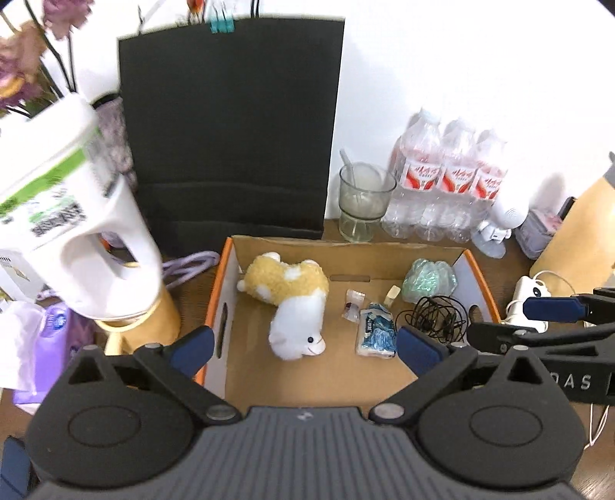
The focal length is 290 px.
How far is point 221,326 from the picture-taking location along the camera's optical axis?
294mm

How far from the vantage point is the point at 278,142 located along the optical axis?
0.294 metres

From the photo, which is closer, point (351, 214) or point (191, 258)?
point (191, 258)

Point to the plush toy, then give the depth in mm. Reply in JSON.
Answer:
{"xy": [294, 304], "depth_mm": 315}

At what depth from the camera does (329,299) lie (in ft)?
1.237

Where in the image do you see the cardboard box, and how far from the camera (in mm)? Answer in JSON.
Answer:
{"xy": [408, 257], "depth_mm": 372}

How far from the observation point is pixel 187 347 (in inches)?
4.33

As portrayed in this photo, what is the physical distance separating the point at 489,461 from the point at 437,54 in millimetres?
429

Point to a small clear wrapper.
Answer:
(354, 304)

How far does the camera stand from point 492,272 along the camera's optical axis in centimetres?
43.7

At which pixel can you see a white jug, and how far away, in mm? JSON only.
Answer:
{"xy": [73, 215], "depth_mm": 153}

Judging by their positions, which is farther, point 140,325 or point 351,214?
point 351,214

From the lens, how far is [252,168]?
12.60 inches

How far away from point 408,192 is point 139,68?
1.299ft

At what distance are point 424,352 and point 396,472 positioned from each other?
76 mm

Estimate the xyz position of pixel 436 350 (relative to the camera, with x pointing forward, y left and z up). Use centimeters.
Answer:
(10.0, -5.1, -3.6)

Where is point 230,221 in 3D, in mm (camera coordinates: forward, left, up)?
(376, 102, 49)

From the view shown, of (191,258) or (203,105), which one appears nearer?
(203,105)

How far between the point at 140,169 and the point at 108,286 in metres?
0.163

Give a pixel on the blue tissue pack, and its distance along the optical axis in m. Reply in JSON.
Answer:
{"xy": [379, 333], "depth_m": 0.321}

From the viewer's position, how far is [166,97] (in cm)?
25.4

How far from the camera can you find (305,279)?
33.0 centimetres
